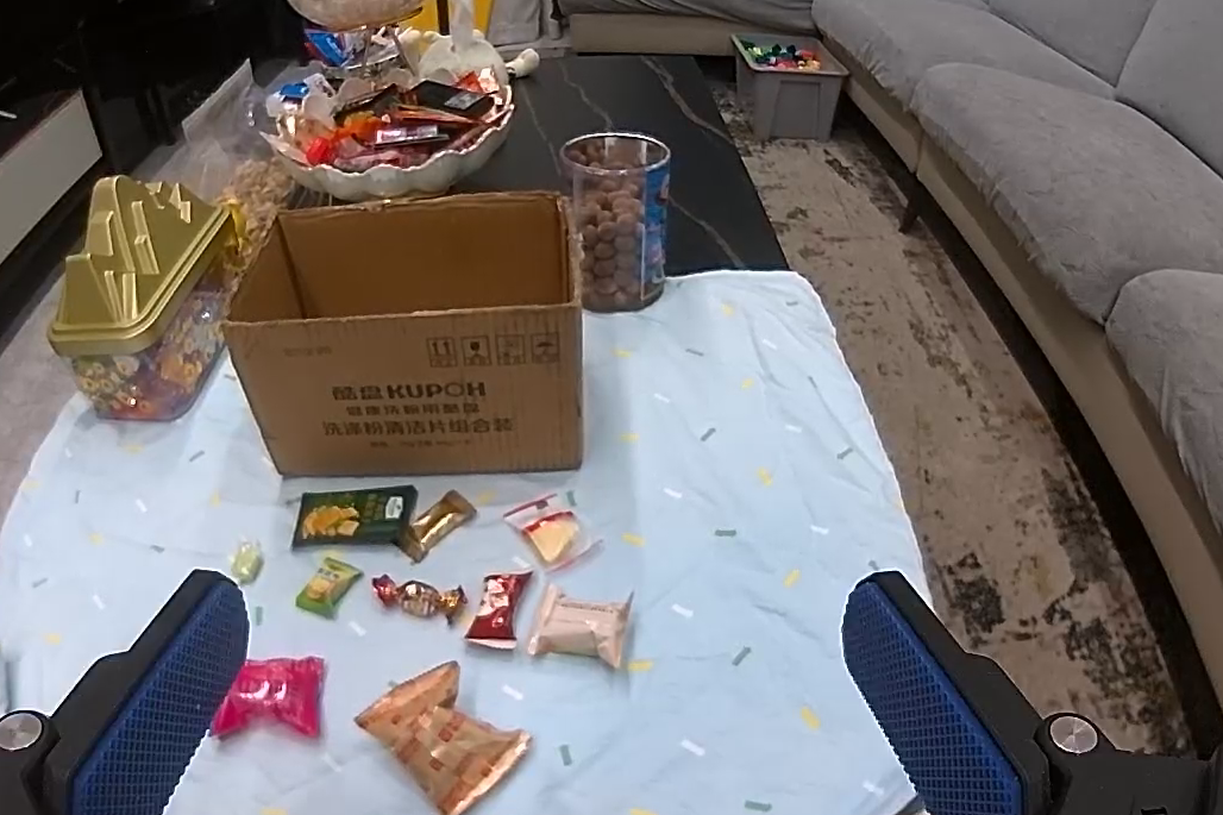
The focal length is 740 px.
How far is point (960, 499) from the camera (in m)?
0.951
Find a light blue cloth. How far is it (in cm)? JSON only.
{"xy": [725, 395], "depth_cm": 58.2}
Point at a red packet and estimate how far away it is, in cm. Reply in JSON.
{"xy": [497, 606], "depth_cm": 43.2}
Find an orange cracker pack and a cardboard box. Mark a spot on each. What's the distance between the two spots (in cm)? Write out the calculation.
Orange cracker pack: at (441, 737), depth: about 35.0 cm
Cardboard box: at (418, 346), depth: about 44.8 cm
Gap across the image: about 20.9 cm
Depth gap = 44.8 - 35.0 = 9.8 cm
Distance = sqrt(gap across the image^2 + depth gap^2) = sqrt(20.9^2 + 9.8^2) = 23.1 cm
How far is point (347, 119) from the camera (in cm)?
83.5
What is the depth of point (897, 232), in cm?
148.8
